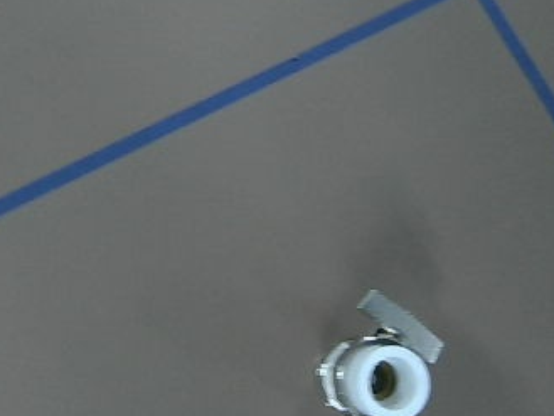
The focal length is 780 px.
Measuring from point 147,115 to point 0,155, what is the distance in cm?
8.7

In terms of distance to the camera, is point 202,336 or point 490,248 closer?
point 202,336

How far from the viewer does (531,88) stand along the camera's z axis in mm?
501

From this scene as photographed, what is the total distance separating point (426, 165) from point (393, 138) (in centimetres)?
2.6

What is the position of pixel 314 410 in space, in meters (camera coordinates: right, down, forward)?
(0.020, 0.113, 0.451)

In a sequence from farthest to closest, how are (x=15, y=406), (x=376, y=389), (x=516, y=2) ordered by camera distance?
(x=516, y=2) → (x=15, y=406) → (x=376, y=389)

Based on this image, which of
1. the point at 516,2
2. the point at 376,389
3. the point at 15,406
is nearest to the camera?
the point at 376,389

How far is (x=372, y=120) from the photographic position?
0.481 metres

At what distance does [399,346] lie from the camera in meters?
0.369

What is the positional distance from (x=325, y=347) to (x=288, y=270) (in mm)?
48

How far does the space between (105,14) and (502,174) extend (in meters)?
0.263

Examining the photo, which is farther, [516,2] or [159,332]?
[516,2]

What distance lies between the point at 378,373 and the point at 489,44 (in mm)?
236

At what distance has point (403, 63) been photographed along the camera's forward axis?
0.490 metres

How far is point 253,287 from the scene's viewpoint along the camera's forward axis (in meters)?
0.455

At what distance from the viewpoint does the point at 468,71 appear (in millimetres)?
496

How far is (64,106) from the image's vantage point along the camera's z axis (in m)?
0.453

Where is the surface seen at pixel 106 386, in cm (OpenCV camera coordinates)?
(-9.3, 9.7, 43.5)

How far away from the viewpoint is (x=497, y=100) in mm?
496

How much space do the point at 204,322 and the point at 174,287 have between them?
0.086 feet

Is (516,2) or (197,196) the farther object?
(516,2)

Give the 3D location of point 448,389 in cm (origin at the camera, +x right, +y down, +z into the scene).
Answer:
(9.9, 10.4, 46.4)

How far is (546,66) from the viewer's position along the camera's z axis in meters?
0.504
